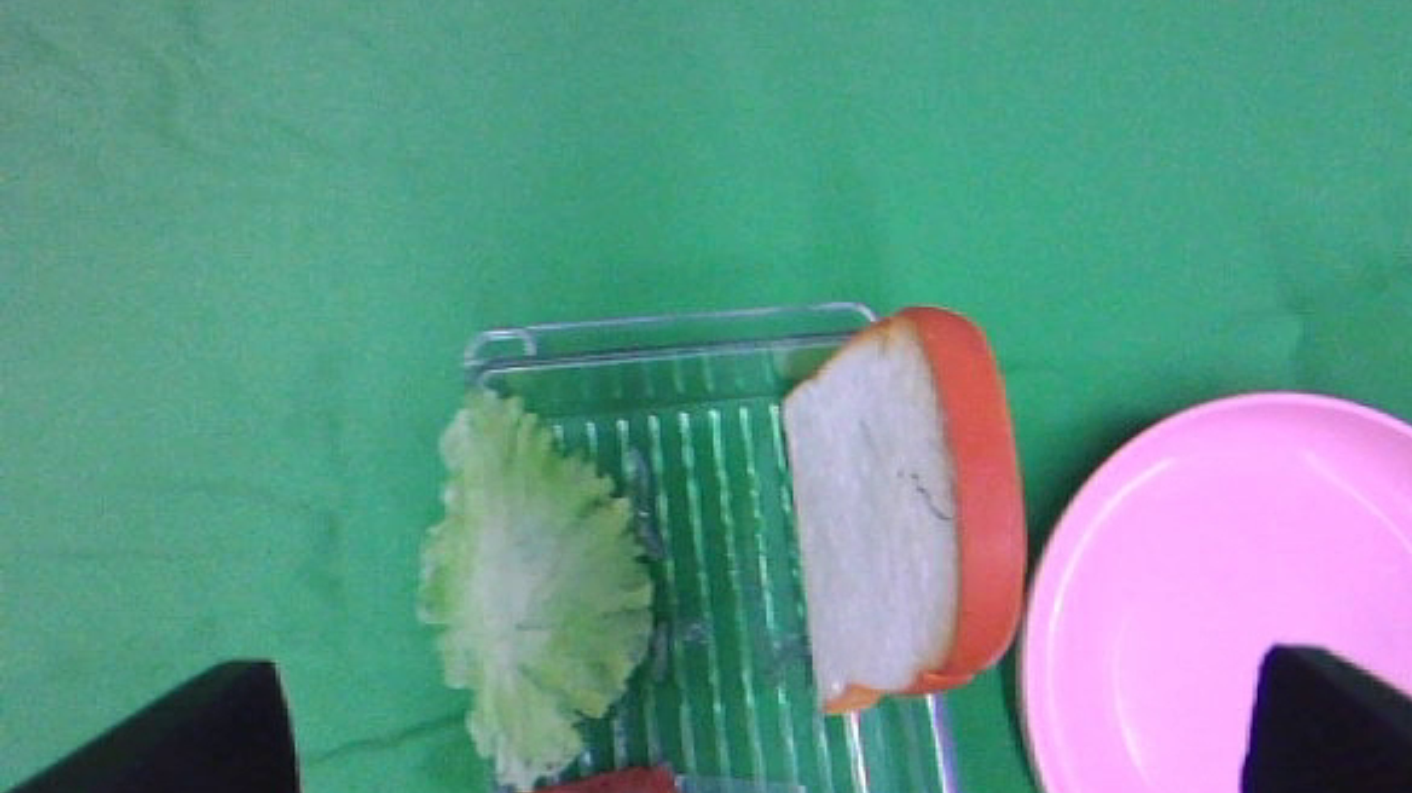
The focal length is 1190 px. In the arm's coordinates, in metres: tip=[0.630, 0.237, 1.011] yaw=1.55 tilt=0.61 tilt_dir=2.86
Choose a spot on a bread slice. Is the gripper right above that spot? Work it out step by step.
Bread slice: pixel (900, 433)
Where the gripper would land: (597, 708)
Offset right in the image: about 0.069 m
Offset up in the image: about 0.071 m
Image right, in the arm's axes = (cos(yaw), sin(yaw)) = (cos(1.55), sin(1.55)) = (0.021, 1.000)
Image up, in the arm's axes = (-sin(yaw), cos(yaw)) = (-1.000, 0.021)
Move = offset right * image right + offset up * image up = 0.069 * (0.021, 1.000) + 0.071 * (-1.000, 0.021) = (-0.070, 0.070) m
Goal = tip + move = (0.630, 0.237) + (-0.070, 0.070) = (0.560, 0.307) m
Distance to move = sqrt((-0.070)^2 + 0.070^2) = 0.099 m
Lined up (within 0.02 m)? 0.099 >= 0.02, so no
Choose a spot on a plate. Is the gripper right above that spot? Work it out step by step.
Plate: pixel (1265, 518)
Where the gripper would land: (597, 708)
Offset right in the image: about 0.239 m
Offset up in the image: about 0.071 m
Image right, in the arm's axes = (cos(yaw), sin(yaw)) = (cos(1.55), sin(1.55)) = (0.021, 1.000)
Image up, in the arm's axes = (-sin(yaw), cos(yaw)) = (-1.000, 0.021)
Move = offset right * image right + offset up * image up = 0.239 * (0.021, 1.000) + 0.071 * (-1.000, 0.021) = (-0.066, 0.240) m
Goal = tip + move = (0.630, 0.237) + (-0.066, 0.240) = (0.564, 0.477) m
Distance to move = sqrt((-0.066)^2 + 0.240^2) = 0.249 m
Lined up (within 0.02 m)? 0.249 >= 0.02, so no
